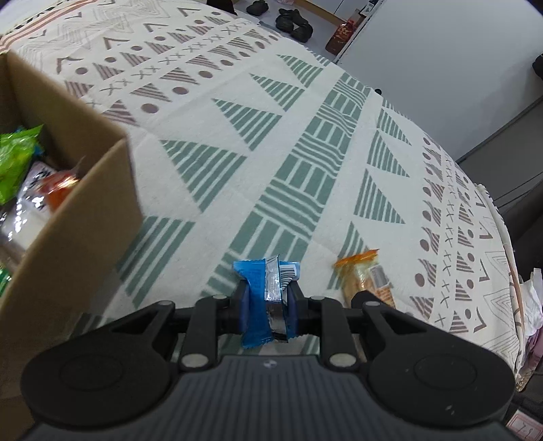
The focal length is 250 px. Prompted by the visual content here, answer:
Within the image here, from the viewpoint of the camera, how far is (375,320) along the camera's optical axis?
79 millimetres

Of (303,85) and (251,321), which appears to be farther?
(303,85)

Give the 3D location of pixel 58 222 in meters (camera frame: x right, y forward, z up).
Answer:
(-0.069, 0.062, 0.001)

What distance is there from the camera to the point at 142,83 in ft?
0.69

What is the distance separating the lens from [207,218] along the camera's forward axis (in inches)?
7.05

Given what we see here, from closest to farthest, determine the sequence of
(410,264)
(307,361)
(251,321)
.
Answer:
(307,361), (251,321), (410,264)

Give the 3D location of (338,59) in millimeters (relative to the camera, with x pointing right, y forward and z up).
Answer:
(420, 1248, 1012)

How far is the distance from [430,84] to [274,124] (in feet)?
4.05

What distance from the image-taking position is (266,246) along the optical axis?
0.19 metres

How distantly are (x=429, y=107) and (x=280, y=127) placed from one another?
127.4 centimetres

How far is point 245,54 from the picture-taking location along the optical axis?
290mm

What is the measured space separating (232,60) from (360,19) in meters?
1.45

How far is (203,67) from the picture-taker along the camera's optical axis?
25.1 cm

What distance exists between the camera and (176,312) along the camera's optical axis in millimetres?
93

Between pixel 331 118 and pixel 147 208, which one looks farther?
pixel 331 118

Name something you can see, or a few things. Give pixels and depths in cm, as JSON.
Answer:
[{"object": "patterned cloth", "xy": [305, 136], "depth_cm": 25.5}, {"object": "cardboard box", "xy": [78, 217], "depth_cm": 7.2}, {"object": "blue snack packet", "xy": [266, 299], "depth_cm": 12.7}]

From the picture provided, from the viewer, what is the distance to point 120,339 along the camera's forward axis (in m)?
0.06

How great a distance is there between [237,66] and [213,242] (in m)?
0.23
